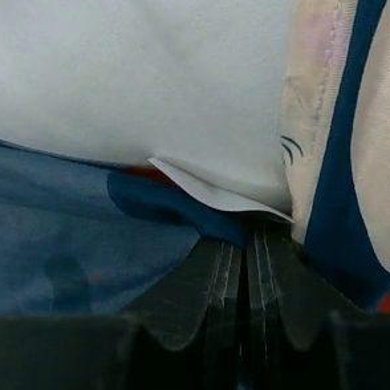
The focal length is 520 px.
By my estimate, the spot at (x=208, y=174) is 13.0 cm from the camera.
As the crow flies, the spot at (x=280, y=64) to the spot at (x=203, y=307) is 5.5 cm.
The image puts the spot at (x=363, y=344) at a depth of 3.2 cm.
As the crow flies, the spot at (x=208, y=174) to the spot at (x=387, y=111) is 4.7 cm.
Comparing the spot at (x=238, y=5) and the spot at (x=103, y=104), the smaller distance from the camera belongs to the spot at (x=238, y=5).
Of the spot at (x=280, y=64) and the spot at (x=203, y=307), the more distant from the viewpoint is the spot at (x=280, y=64).
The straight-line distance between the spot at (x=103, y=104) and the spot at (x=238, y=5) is 4.2 cm.
